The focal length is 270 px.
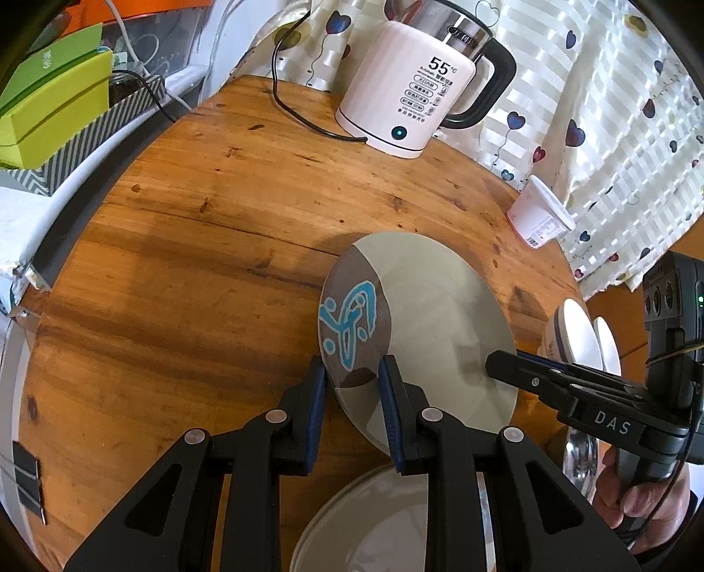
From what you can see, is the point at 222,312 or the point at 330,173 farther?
the point at 330,173

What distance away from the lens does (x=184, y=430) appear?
0.110 meters

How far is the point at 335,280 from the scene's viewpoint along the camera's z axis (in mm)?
134

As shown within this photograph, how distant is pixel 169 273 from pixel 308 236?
0.107 m

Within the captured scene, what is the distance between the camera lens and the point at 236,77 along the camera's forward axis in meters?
0.304

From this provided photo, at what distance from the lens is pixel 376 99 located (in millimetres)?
273

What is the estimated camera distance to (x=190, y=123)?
0.724ft

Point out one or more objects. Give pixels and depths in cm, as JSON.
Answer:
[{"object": "beige plate", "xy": [440, 317], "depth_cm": 16.8}, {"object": "round wooden table", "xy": [198, 247], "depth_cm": 16.3}, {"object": "white electric kettle", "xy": [414, 88], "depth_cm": 24.8}]

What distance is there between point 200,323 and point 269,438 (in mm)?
102

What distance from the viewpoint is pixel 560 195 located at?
462 mm

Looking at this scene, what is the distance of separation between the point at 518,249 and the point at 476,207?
96 millimetres

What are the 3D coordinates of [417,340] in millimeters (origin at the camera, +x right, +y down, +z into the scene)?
(40, 27, 154)

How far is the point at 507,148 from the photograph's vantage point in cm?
48.5

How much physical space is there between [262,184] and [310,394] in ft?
0.621

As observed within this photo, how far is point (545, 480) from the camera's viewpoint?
44 millimetres

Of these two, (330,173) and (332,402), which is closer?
(332,402)

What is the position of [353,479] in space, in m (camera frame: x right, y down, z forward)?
(0.002, 0.108, 0.132)

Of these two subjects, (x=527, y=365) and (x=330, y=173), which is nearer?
(x=527, y=365)
